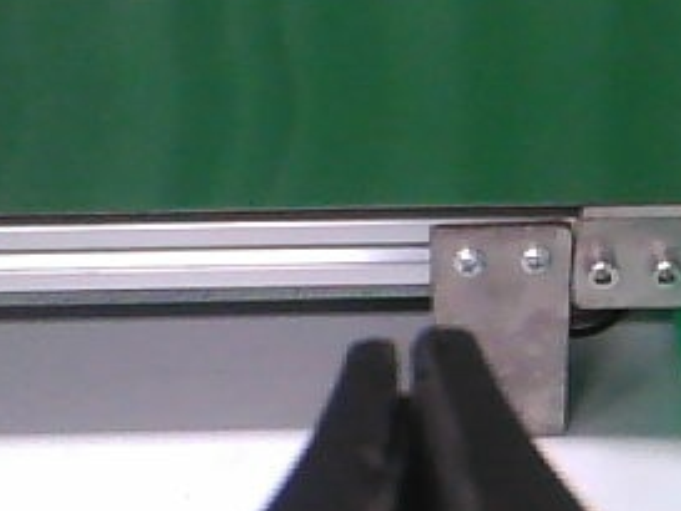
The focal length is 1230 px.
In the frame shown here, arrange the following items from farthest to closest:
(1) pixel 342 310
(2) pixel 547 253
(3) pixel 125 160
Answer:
(1) pixel 342 310 → (3) pixel 125 160 → (2) pixel 547 253

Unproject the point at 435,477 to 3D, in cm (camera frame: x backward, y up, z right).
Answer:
(-9.0, -1.6, 0.7)

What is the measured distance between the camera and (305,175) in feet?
0.988

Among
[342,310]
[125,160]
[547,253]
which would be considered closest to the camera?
[547,253]

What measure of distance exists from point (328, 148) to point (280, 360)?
74 millimetres

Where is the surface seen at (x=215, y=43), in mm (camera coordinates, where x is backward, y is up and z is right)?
(-353, 61, -36)

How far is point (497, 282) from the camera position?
0.967 ft

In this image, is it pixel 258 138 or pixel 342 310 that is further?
pixel 342 310

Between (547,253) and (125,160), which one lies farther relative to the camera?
(125,160)

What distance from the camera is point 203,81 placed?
33.8cm

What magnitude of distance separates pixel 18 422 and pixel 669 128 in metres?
0.188

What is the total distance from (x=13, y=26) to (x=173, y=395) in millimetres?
119

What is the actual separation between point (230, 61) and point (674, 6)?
0.134m

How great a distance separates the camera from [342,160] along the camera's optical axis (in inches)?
12.04

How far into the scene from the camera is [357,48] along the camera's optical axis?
348mm

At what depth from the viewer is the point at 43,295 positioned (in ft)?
1.021

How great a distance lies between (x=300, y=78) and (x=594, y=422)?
0.398ft

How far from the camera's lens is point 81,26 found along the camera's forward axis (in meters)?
0.365

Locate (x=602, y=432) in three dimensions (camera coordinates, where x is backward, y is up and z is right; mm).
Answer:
(-328, -46, 69)

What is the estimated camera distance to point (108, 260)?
0.300 meters

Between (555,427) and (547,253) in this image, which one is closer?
(547,253)

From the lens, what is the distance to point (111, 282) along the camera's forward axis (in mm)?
302

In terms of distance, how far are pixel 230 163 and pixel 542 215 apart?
7.8cm
